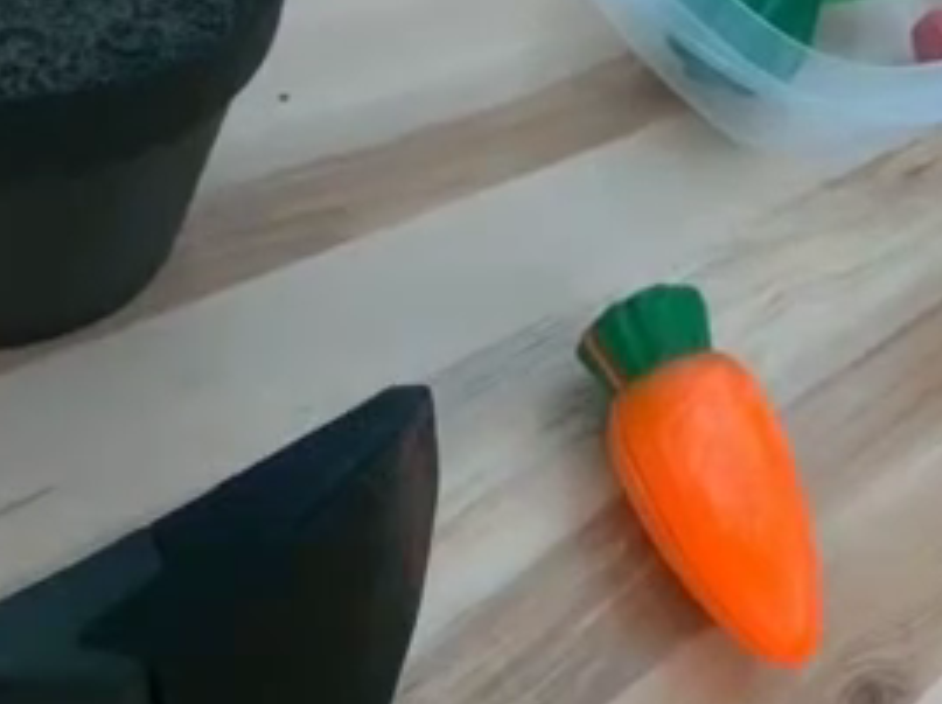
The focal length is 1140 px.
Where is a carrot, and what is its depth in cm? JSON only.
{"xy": [702, 446], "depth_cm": 25.8}
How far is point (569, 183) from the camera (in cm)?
34.0
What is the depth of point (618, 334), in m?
0.276
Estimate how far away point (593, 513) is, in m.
0.276
